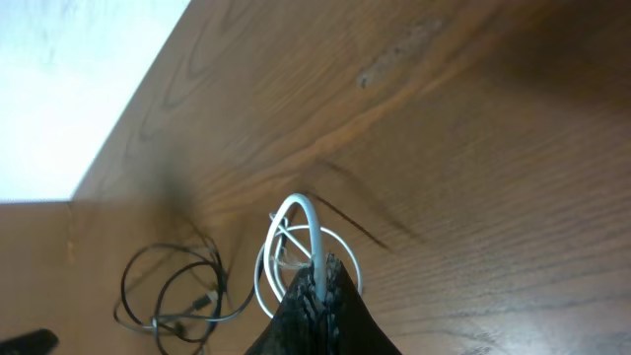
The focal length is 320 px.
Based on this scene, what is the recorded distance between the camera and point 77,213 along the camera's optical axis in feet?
3.052

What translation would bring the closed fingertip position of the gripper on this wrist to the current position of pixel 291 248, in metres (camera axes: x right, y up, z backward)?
(-0.022, -0.043, -0.247)

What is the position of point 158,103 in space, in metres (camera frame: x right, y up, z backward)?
(-0.279, 0.132, -0.575)

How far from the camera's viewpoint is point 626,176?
6.85 inches

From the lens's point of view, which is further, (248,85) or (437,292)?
(248,85)

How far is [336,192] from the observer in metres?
0.305

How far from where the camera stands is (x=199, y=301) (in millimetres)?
466

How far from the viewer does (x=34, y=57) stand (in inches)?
20.11

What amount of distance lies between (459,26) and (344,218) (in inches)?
7.15

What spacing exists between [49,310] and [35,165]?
1.338 ft

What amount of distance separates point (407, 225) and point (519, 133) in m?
0.102

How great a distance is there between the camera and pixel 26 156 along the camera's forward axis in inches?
29.28

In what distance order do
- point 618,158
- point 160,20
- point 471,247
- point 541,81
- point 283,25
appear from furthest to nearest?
1. point 160,20
2. point 283,25
3. point 471,247
4. point 541,81
5. point 618,158

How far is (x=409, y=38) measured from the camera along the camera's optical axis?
10.23 inches

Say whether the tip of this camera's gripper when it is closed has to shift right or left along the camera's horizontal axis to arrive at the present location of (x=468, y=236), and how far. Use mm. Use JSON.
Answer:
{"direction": "right", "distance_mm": 111}

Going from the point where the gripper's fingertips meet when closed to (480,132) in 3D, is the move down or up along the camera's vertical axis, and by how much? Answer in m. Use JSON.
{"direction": "up", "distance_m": 0.065}

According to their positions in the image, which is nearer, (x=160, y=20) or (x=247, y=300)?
(x=247, y=300)

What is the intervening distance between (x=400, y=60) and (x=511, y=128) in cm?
10.2

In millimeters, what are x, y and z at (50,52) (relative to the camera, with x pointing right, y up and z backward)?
(-423, 199, -511)

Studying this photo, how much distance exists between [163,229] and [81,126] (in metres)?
0.357

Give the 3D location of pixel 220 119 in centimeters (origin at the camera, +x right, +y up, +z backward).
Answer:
(-12.7, 7.7, -44.0)

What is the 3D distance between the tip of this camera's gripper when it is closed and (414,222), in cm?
17.8

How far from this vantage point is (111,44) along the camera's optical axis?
530 millimetres

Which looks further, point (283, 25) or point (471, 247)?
point (283, 25)

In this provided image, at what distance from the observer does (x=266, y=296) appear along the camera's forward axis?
369 millimetres

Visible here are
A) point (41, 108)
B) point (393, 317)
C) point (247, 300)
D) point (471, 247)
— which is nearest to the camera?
point (471, 247)

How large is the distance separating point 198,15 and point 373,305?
1.556 feet
